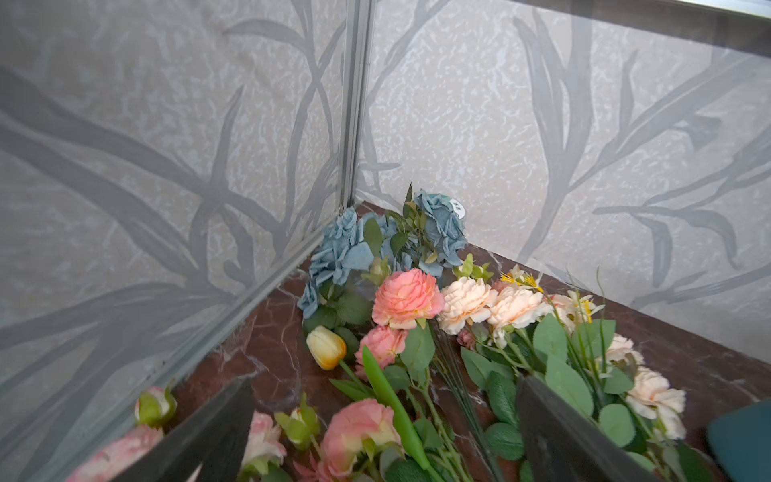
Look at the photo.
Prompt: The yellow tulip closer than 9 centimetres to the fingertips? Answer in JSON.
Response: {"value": false}

